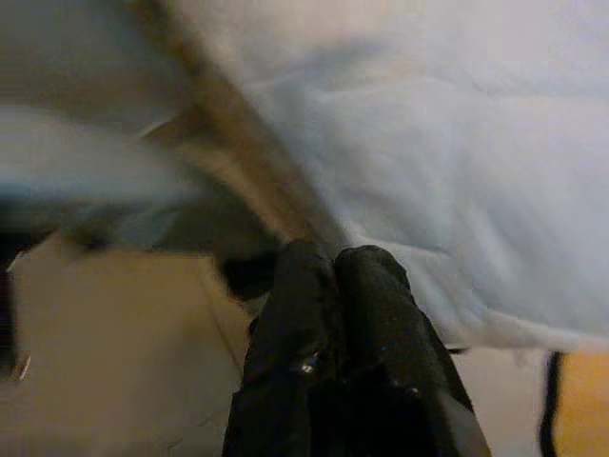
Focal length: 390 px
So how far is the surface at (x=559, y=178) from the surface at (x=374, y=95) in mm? My estimate is 117 millimetres.
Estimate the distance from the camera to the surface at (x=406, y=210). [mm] Around 227 millimetres.
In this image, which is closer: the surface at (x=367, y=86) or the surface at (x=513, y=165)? It looks like the surface at (x=513, y=165) is nearer.
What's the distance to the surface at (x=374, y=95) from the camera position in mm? That's 245 millimetres.
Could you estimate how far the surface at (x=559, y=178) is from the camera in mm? About 180 millimetres.
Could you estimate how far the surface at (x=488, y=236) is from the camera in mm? 194 millimetres.
